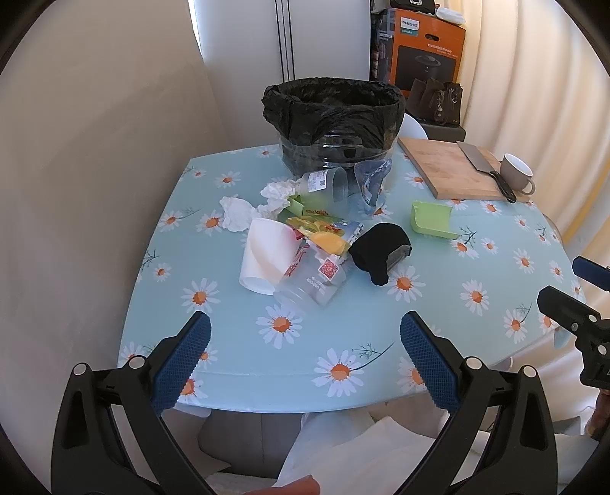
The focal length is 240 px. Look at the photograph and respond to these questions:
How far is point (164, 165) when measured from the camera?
0.509m

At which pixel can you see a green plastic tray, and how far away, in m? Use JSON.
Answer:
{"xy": [432, 221], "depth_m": 0.374}

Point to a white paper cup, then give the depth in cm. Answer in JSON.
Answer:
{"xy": [266, 255], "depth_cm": 31.0}

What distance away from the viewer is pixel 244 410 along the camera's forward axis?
229 mm

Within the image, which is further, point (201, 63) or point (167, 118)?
point (201, 63)

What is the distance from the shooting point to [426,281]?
1.057 ft

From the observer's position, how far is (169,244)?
395 millimetres

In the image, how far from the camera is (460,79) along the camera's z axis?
2.730 feet

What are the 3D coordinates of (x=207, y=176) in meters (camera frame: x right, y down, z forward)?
(-0.239, -0.177, 0.525)

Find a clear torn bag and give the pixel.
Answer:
(371, 182)

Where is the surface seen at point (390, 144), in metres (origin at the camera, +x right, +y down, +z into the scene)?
(0.155, -0.185, 0.373)

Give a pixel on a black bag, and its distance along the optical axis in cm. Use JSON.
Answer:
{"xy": [333, 110], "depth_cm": 29.3}

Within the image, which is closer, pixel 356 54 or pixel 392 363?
pixel 392 363

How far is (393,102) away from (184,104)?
24.92 inches

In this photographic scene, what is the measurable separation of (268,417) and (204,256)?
79.2 centimetres

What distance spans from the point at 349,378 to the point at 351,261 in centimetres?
17.2

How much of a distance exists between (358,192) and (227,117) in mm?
1282

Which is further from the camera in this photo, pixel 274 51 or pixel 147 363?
pixel 274 51

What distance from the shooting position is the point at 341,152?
354 millimetres

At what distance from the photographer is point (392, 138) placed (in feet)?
1.201

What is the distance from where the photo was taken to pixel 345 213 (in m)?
0.416
